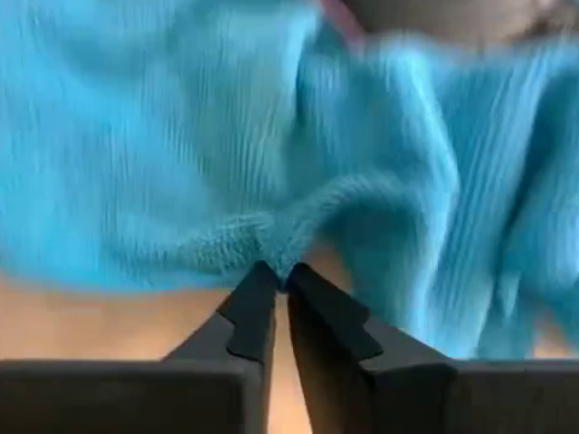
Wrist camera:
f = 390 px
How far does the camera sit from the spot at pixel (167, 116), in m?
0.125m
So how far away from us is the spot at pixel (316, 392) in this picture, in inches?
3.1in
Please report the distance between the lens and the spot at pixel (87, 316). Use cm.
11.9cm
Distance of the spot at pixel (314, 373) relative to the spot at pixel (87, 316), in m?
0.080m
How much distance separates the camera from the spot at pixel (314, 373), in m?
0.081m
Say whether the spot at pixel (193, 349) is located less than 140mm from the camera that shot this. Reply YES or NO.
YES
